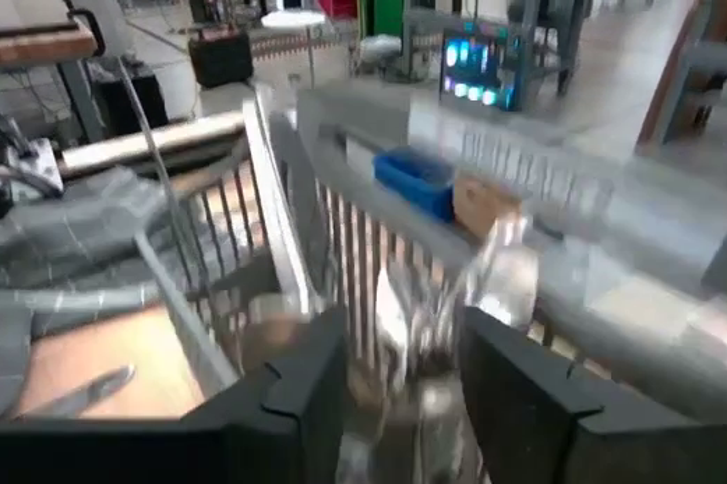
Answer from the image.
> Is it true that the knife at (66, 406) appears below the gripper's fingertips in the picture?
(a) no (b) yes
(b) yes
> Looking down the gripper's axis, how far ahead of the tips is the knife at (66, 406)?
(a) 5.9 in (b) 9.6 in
(a) 5.9 in
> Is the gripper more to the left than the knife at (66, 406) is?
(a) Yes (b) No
(b) No
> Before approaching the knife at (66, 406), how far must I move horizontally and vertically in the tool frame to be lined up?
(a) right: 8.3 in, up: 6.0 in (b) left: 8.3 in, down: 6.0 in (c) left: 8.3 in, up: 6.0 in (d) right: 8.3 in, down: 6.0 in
(b) left: 8.3 in, down: 6.0 in
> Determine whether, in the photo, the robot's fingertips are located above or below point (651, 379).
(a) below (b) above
(b) above
